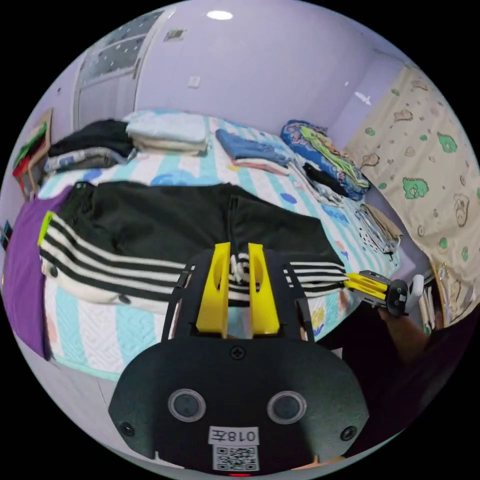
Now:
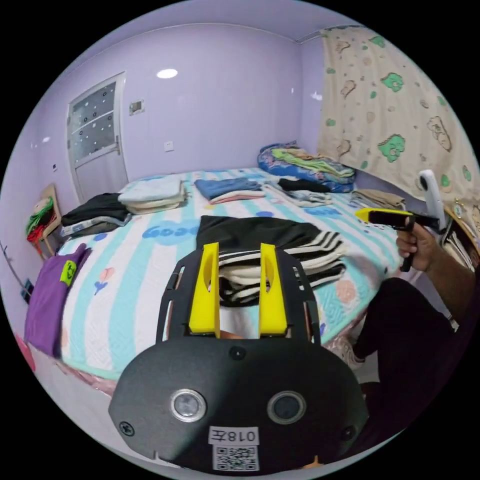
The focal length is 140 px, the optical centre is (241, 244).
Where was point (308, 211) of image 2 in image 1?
[324, 208]
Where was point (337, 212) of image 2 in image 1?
[345, 219]
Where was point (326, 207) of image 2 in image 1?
[338, 209]
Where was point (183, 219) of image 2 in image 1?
[202, 173]
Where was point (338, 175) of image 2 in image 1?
[355, 182]
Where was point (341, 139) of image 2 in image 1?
[372, 152]
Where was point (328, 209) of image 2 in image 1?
[339, 212]
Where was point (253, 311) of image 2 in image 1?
hidden
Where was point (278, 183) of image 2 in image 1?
[303, 166]
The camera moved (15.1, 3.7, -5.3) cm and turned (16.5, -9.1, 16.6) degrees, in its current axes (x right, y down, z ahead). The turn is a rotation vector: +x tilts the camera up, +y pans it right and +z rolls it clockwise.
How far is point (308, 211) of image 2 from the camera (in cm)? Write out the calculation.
In image 1: (324, 208)
Lens distortion: too large to triangulate
Estimated depth ≈ 70.6 cm
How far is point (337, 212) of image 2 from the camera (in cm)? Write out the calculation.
In image 1: (345, 219)
Lens distortion: too large to triangulate
Estimated depth ≈ 73.6 cm
